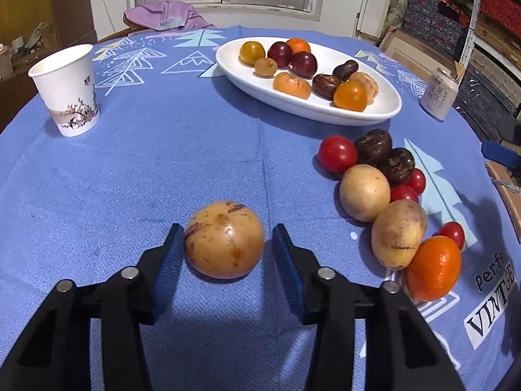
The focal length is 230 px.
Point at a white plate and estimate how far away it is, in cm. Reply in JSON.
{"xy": [372, 115], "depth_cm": 18.0}
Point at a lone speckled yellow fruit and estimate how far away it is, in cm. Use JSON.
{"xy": [224, 240], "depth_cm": 10.0}
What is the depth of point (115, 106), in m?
0.24
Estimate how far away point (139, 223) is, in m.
0.14
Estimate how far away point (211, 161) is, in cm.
18.4
